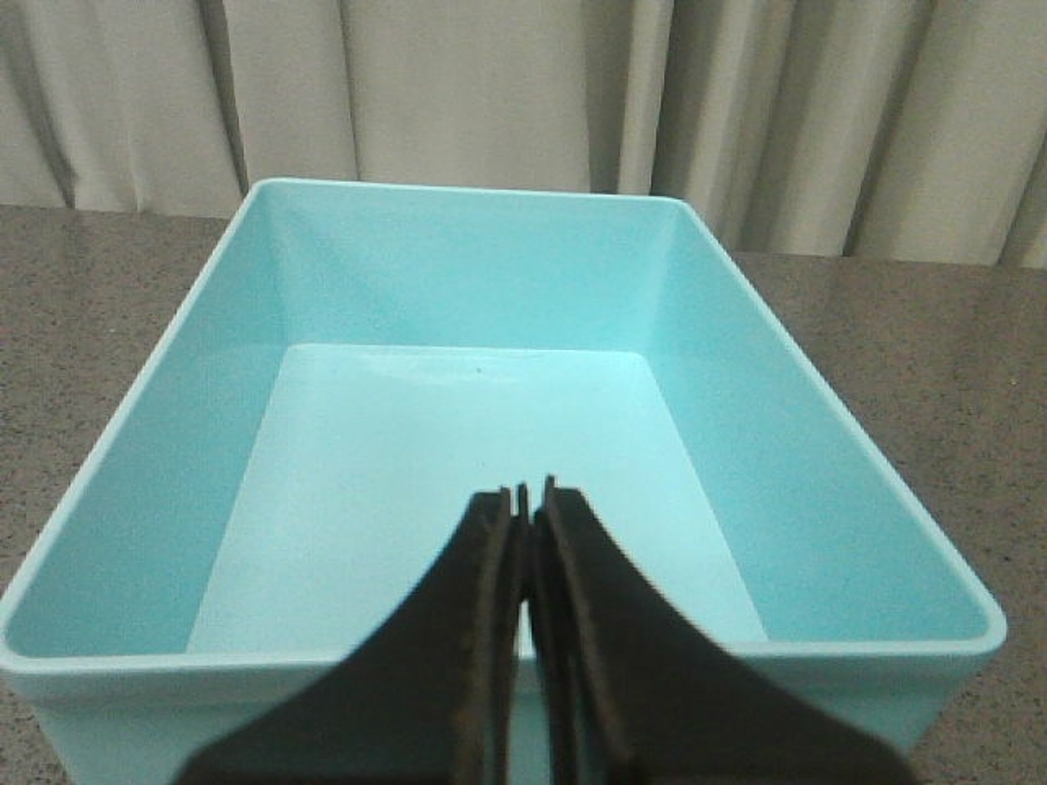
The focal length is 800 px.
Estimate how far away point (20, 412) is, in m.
0.409
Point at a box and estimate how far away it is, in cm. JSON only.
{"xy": [383, 352], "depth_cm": 48.1}
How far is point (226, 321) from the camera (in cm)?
35.0
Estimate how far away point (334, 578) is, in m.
0.324
